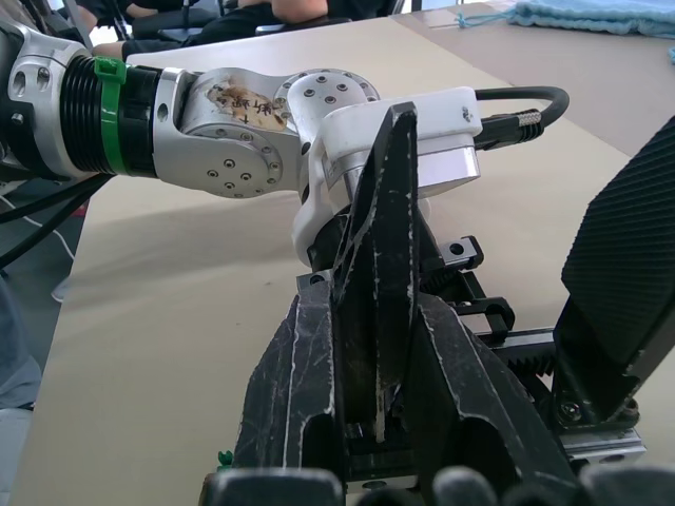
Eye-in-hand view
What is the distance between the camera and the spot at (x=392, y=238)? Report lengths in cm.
Around 6.8 cm.
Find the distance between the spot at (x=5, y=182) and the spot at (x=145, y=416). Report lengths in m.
Around 0.148 m.
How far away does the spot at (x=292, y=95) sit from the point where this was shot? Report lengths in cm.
Around 21.4 cm.
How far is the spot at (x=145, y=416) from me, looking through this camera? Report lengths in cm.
Around 17.7 cm.
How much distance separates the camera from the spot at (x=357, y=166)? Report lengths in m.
Around 0.121 m.
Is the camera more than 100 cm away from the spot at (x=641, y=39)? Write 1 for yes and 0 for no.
0
